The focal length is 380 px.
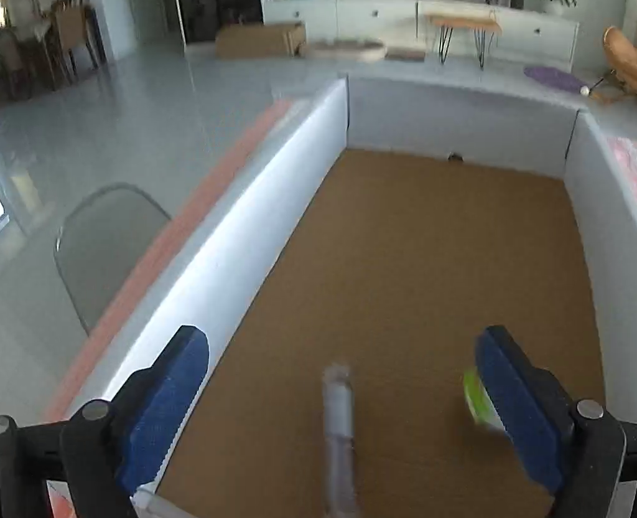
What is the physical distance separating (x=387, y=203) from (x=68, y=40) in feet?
12.057

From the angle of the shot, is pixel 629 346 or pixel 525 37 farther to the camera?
pixel 525 37

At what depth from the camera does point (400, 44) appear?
227.5 cm

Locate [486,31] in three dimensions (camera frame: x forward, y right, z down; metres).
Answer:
(2.022, 1.101, -1.486)

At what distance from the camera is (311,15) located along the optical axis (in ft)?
7.605

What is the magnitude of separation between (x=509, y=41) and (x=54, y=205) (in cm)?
286.7

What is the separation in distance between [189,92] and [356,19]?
4.065ft

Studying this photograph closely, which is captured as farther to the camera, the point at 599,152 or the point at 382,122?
the point at 382,122

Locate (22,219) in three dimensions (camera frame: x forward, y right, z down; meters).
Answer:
(1.486, -1.485, -0.156)

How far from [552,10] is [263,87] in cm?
201.4

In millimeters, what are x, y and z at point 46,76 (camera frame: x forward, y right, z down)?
(2590, -2579, -1603)

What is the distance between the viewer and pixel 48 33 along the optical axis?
233.5cm

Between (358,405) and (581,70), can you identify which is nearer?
(358,405)

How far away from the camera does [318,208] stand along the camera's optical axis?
379 mm

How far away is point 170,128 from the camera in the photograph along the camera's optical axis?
184.5 centimetres

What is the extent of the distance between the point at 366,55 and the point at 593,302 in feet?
7.596

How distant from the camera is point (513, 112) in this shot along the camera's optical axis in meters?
0.342

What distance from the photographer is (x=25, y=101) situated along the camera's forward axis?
2.799 m

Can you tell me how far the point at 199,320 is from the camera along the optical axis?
23.1cm

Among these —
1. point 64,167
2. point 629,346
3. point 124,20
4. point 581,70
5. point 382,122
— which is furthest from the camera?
point 124,20

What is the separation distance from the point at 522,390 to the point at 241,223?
0.711 feet

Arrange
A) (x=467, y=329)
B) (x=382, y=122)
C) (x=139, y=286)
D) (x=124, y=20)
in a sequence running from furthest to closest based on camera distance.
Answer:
(x=124, y=20) → (x=382, y=122) → (x=139, y=286) → (x=467, y=329)

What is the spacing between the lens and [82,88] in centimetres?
268.4
